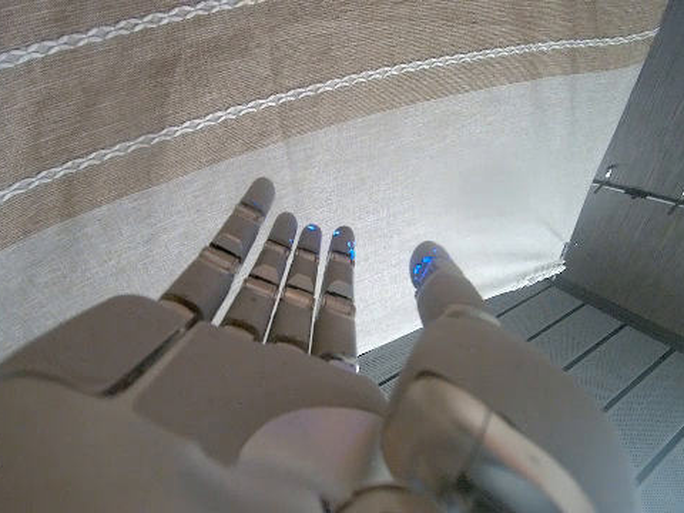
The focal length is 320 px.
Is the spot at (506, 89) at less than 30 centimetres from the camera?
No
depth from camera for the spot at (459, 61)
Around 55.5 centimetres
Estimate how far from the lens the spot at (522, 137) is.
Around 71.1 centimetres
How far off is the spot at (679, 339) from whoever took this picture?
Around 168.9 centimetres
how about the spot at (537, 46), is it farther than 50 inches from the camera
No
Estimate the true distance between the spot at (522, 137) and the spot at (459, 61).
Around 24.9 centimetres
